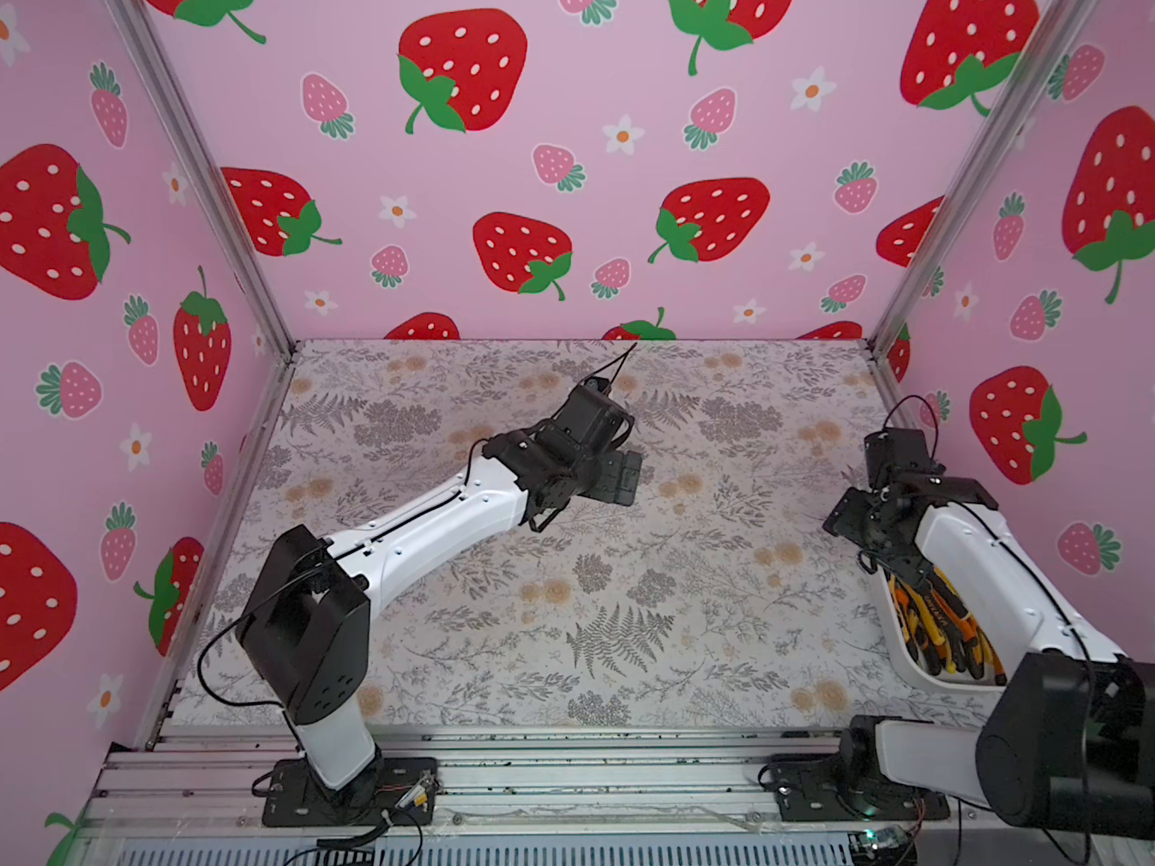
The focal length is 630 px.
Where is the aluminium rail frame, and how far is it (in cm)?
(514, 804), 74.9 cm
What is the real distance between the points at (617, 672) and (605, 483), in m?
0.280
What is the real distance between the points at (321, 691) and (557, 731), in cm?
45.5
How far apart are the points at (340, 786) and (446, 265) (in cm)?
81.4
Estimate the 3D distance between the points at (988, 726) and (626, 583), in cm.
51.0
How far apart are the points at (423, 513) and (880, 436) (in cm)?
52.6
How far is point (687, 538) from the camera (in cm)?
97.4
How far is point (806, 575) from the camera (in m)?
0.935
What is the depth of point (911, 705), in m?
0.820
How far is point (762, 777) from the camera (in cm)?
73.7
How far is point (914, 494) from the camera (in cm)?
61.0
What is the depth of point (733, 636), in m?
0.876
